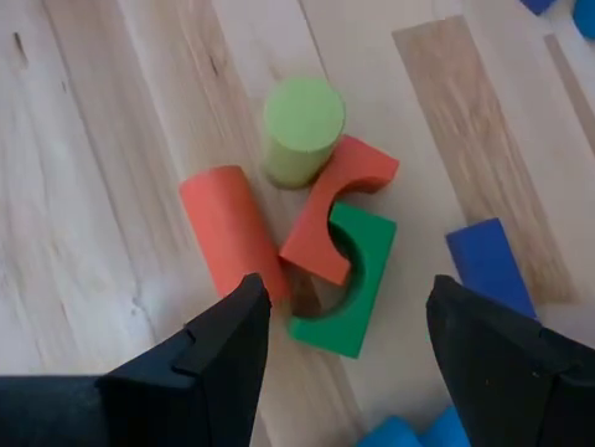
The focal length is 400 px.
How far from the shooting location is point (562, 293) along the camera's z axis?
208 mm

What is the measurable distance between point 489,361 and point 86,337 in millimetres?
168

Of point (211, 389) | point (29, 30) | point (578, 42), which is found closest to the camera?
point (211, 389)

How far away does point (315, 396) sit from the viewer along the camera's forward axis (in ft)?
0.610

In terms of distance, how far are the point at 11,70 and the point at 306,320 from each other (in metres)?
0.180

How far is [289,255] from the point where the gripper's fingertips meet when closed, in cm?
5.9

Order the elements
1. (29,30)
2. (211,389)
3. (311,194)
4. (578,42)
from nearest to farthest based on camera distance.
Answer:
(211,389) < (311,194) < (29,30) < (578,42)

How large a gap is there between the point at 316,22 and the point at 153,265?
0.150 m

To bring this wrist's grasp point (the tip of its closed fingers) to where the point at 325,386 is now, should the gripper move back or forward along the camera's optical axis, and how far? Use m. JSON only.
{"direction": "forward", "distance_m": 0.078}

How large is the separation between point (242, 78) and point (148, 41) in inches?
1.95

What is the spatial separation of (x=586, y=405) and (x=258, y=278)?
0.243 feet

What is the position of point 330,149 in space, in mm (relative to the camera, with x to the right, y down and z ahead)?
(12, -28, 151)

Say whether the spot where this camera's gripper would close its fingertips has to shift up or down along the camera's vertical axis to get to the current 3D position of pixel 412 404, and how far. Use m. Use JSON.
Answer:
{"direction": "down", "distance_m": 0.067}

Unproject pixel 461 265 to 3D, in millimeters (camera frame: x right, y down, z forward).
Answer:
(81, 21, 196)

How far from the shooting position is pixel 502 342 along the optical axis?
0.069m

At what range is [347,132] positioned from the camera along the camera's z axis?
0.207 meters

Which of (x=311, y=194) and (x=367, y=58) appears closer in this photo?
(x=311, y=194)

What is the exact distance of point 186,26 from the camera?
20.5 cm

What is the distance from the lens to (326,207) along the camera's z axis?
0.170 m

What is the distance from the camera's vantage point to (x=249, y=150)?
0.199 meters

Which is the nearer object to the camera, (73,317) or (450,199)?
(73,317)

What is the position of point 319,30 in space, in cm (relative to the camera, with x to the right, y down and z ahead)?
(1.2, -10.2, 21.3)

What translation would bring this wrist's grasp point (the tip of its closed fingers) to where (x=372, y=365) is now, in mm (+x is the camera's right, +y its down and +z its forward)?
(23, 48, 82)

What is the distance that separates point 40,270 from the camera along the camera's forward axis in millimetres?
180

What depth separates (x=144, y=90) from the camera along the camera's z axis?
0.648ft

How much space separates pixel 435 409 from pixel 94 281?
0.562 ft

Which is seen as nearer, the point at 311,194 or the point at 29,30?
the point at 311,194
